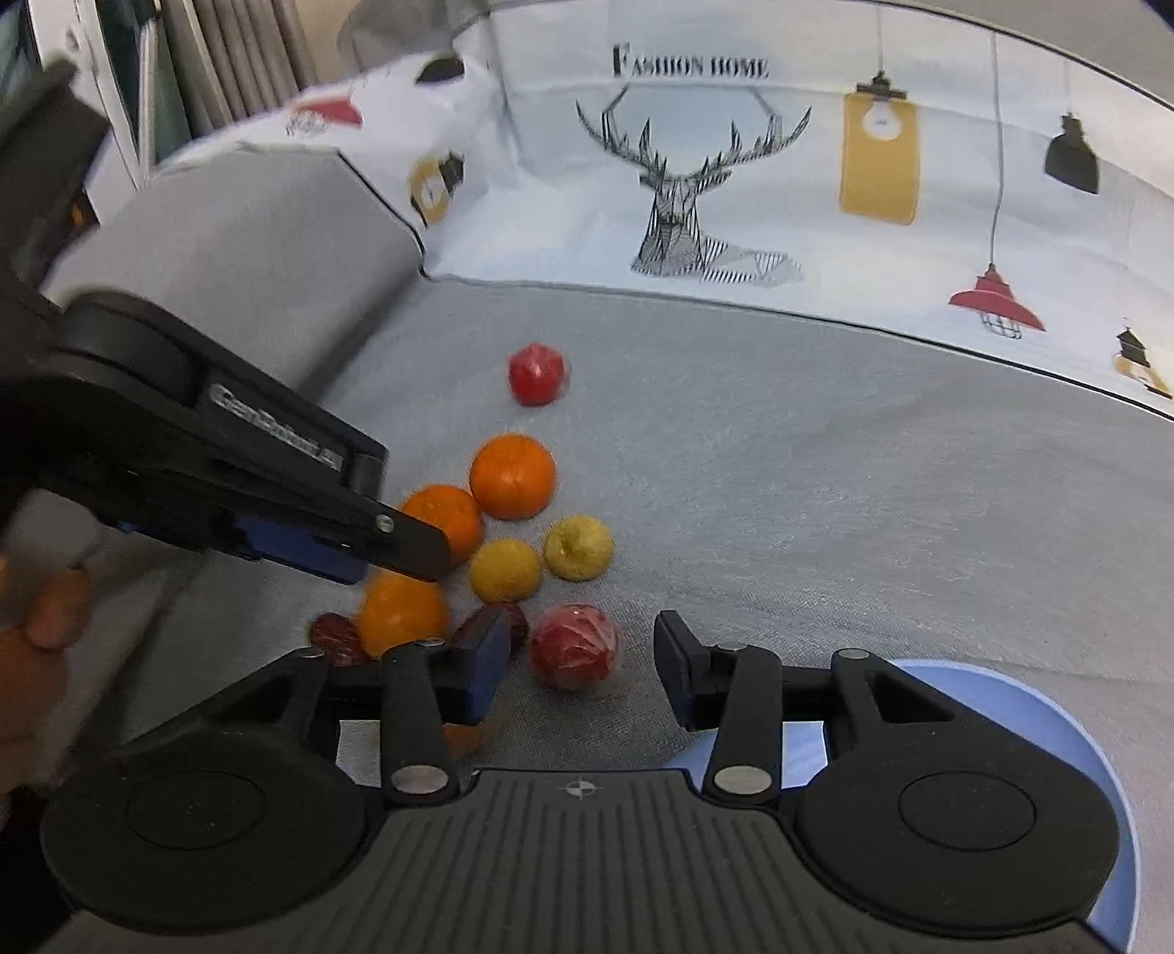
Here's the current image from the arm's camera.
The orange @ (x=511, y=475) is roughly 0.038 m across.
For the red fruit @ (x=540, y=372), the width is 0.033 m.
Weighing the light blue plate against the orange @ (x=511, y=475) for camera distance, the nearer is the light blue plate.
The segment joining the light blue plate @ (x=992, y=693) and the red fruit @ (x=540, y=372) has a length of 0.253 m.
